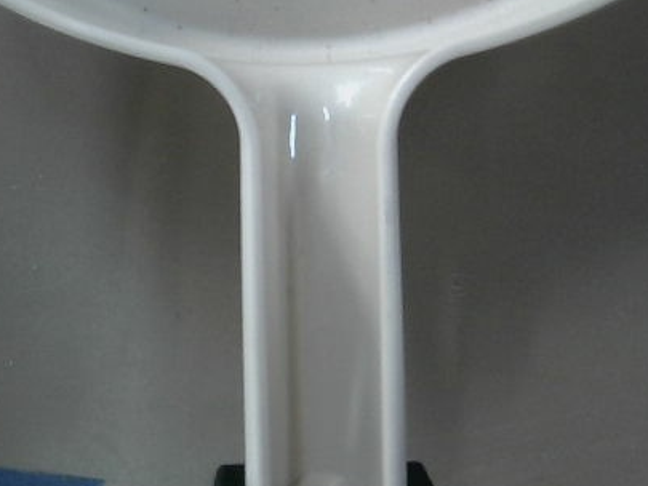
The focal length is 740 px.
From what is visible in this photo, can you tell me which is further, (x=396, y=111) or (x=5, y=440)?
(x=5, y=440)

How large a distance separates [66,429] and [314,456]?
0.341 ft

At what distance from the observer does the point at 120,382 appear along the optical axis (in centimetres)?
21.4

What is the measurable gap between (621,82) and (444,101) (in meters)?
0.048

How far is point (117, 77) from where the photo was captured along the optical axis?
20.7cm

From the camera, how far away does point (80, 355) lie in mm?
213

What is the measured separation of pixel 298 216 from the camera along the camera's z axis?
149mm

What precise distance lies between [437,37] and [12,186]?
0.125 m

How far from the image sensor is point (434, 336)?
0.214 m

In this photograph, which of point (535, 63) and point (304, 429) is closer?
point (304, 429)

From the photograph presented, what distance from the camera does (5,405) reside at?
0.214m

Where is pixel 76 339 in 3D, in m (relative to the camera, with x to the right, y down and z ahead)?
(-0.073, 0.028, 0.213)

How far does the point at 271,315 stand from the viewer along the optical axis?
0.476 feet

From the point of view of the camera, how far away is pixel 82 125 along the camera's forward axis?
208 mm

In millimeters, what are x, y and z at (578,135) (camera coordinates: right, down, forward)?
(69, -30, 210)

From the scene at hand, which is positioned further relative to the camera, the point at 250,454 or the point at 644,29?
the point at 644,29

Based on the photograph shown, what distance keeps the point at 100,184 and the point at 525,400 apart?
5.35 inches

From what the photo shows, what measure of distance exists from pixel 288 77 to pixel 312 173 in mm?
21

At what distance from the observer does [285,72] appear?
0.501 ft

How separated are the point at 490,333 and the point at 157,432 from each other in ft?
0.328

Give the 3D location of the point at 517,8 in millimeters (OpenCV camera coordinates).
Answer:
(50, -60, 196)
